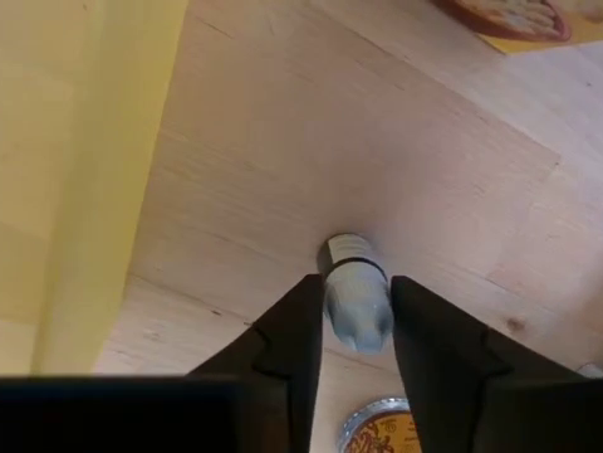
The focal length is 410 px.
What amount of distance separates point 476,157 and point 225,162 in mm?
78

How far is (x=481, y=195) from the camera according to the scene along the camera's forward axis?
0.131 metres

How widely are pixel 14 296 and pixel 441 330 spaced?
126 millimetres

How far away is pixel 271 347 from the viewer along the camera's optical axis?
6.7 cm

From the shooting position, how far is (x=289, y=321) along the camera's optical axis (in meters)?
0.077

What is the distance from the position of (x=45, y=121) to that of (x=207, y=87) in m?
0.045

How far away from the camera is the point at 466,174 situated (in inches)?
5.05

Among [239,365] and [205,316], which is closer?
[239,365]

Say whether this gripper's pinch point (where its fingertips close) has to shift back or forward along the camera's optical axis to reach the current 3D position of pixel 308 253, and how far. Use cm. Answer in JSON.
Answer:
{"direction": "forward", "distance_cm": 2.3}

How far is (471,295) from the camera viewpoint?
0.141m

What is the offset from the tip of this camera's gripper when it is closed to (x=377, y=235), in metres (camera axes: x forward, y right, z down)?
(0.023, 0.009, -0.015)

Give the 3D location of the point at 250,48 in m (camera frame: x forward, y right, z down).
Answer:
(0.113, -0.014, -0.049)

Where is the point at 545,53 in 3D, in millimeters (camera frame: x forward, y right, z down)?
(119, 74, -53)

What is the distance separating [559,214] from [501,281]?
30mm

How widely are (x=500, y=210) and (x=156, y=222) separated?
0.110 metres

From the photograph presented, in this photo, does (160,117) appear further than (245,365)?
Yes

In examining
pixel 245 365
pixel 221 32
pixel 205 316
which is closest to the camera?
pixel 245 365

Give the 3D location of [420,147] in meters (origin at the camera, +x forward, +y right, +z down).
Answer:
(0.125, 0.037, -0.024)

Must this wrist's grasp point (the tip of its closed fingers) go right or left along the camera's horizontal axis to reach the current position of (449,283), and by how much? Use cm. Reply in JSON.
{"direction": "right", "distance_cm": 3.5}

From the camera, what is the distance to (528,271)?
140 millimetres

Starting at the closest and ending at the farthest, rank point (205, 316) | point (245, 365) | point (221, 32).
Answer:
1. point (245, 365)
2. point (221, 32)
3. point (205, 316)

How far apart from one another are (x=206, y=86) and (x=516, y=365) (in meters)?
0.101

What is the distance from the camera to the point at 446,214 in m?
0.132

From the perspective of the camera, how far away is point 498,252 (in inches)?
5.40

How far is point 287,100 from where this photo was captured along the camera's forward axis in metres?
0.118

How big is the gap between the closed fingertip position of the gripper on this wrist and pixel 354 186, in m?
0.035

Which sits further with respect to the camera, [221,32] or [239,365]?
[221,32]
